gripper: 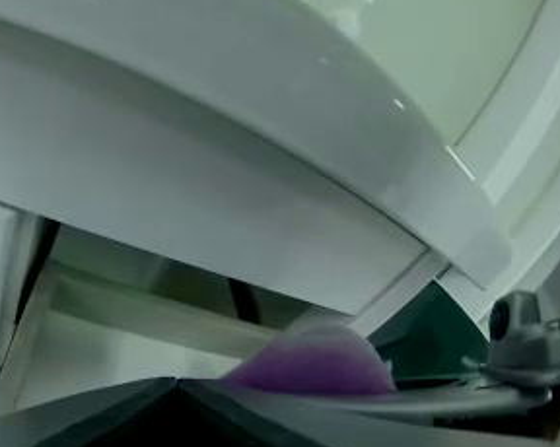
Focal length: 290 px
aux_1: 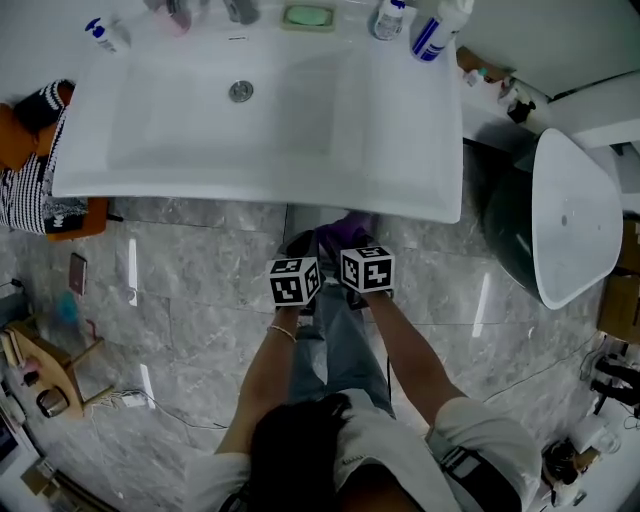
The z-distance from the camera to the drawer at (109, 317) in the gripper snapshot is 0.223 m.
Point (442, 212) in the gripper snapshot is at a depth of 0.174 m.
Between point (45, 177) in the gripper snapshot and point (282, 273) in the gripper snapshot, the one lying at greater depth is point (282, 273) in the gripper snapshot.
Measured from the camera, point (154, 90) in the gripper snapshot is 0.113 m away.
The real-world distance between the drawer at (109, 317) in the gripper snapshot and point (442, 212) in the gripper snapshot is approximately 0.264 m.
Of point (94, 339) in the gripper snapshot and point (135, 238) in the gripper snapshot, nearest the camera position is point (135, 238) in the gripper snapshot.
